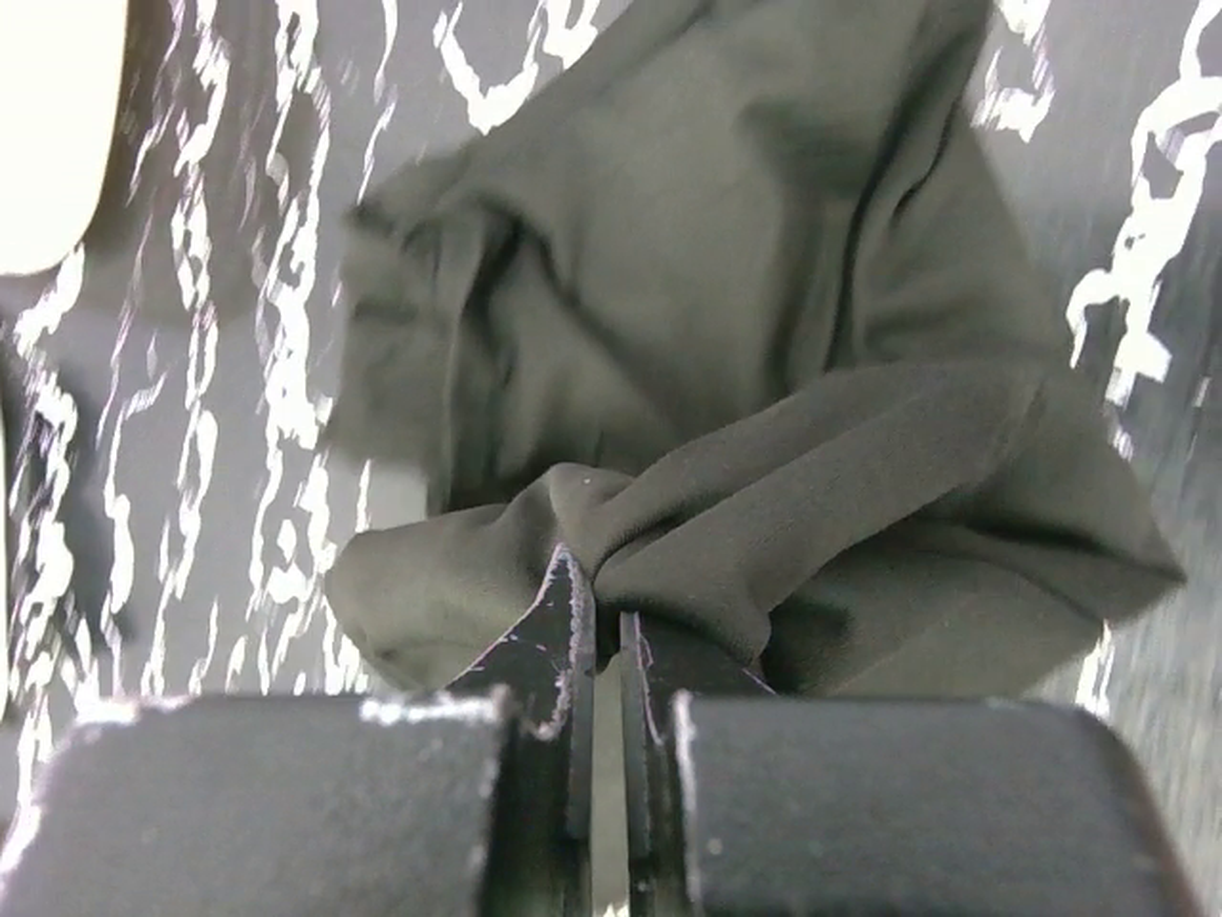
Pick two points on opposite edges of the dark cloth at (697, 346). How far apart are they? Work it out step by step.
Real size: about 25.9 cm
Edges: (346, 346), (1068, 346)
Size in pixels = 1068 - 346 = 722 px
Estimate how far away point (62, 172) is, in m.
0.34
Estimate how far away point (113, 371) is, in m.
0.37
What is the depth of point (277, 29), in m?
0.32
